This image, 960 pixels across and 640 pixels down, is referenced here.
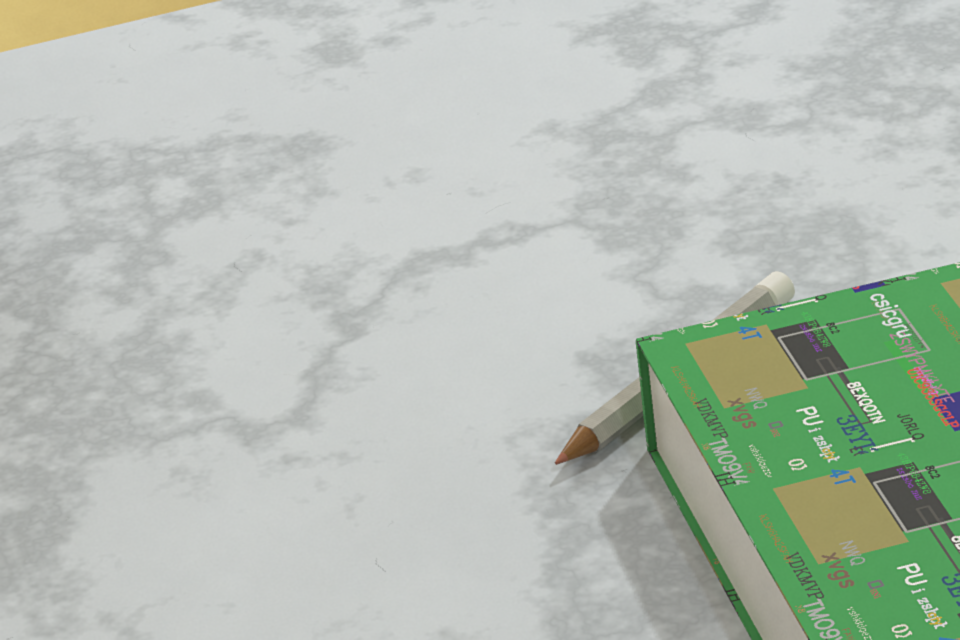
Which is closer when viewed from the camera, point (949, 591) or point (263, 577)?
point (949, 591)

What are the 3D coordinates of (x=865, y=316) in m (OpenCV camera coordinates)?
(0.091, -0.001, 0.716)

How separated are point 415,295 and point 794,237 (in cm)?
10.3

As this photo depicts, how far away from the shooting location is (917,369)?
69.4 centimetres

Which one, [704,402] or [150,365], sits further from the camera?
[150,365]

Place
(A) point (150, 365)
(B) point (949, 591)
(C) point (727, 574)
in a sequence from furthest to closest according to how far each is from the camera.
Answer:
(A) point (150, 365), (C) point (727, 574), (B) point (949, 591)

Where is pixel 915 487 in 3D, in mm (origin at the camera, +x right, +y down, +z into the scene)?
(94, 36, 655)

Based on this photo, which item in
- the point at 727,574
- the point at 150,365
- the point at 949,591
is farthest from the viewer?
the point at 150,365

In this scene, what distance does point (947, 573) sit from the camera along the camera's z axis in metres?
0.63

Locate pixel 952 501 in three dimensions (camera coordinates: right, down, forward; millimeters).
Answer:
(101, 39, 650)

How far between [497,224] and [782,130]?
9.0 cm

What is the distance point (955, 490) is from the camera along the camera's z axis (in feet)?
2.14

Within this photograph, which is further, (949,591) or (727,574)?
(727,574)

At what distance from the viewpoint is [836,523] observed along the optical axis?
64.8 cm

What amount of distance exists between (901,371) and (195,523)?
6.86 inches

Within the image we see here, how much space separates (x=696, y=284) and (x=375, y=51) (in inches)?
7.13

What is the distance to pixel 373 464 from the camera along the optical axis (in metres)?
0.75

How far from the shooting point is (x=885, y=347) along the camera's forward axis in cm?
70.4

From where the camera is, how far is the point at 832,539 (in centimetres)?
64.3

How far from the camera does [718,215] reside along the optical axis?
2.721ft

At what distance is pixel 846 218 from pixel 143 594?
0.23 meters

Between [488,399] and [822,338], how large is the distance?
0.10m

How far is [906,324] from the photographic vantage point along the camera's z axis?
2.332ft
